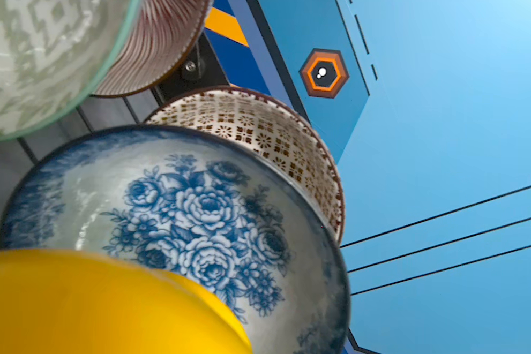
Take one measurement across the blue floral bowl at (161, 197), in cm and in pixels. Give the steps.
Physical span: about 10.4 cm
Edges: (47, 156), (349, 323)
Span in the image = sqrt((349 - 47)^2 + (323 - 156)^2) = 345 px
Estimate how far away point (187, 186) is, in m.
0.146
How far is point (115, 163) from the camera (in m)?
0.124
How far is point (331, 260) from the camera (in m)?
0.116
